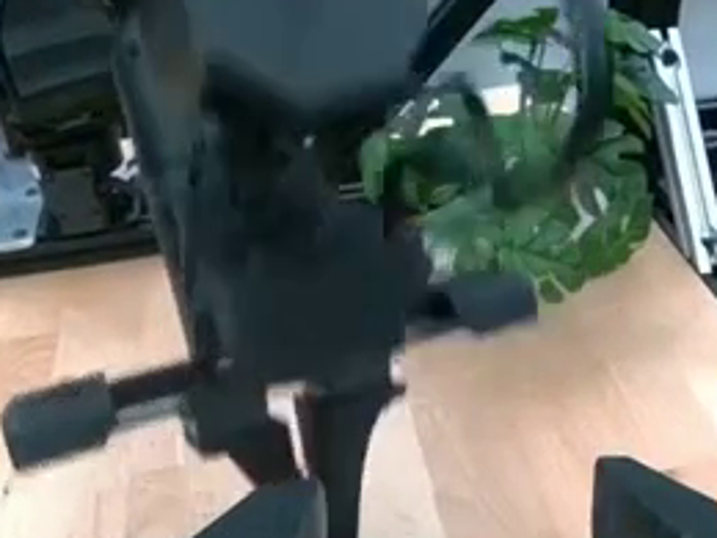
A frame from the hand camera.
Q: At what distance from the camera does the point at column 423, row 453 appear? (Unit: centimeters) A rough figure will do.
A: around 42 cm
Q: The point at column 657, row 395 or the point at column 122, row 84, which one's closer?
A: the point at column 122, row 84
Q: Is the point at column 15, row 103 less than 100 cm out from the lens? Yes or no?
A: yes
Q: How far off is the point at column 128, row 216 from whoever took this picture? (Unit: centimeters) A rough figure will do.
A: around 59 cm
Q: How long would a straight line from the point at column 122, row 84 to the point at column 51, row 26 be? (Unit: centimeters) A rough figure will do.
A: around 24 cm
